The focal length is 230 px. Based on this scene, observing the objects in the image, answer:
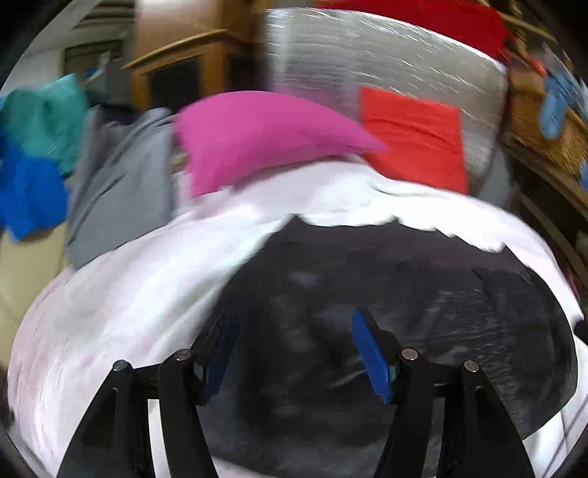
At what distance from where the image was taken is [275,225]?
37.2cm

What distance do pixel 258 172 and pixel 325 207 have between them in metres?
0.14

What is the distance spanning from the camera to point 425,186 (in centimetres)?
52.8

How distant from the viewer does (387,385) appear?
6.4 centimetres

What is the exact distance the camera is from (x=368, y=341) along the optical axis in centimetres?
8.6

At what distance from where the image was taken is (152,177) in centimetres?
36.9

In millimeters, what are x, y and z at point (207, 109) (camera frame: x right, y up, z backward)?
(-167, 276, -357)

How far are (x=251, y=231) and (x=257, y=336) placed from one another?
222 mm

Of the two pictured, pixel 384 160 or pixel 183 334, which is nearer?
pixel 183 334

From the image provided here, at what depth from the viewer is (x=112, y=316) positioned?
0.21 m

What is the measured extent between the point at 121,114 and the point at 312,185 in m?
0.62

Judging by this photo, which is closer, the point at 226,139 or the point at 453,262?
the point at 453,262

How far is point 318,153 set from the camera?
378mm

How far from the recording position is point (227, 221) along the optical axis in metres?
0.39

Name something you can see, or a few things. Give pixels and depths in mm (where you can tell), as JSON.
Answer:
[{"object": "black garment", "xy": [422, 294], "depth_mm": 208}, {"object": "white blanket", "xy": [140, 301], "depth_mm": 232}, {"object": "red cushion", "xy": [415, 135], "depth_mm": 594}, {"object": "grey garment", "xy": [117, 184], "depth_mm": 338}, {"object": "silvery panel", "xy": [368, 54]}, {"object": "pink cushion", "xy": [257, 135], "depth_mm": 315}]

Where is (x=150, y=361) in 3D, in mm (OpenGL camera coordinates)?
(-140, -109, -171)

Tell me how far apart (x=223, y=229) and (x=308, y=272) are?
7.66 inches

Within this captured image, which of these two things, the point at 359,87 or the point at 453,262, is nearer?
the point at 453,262
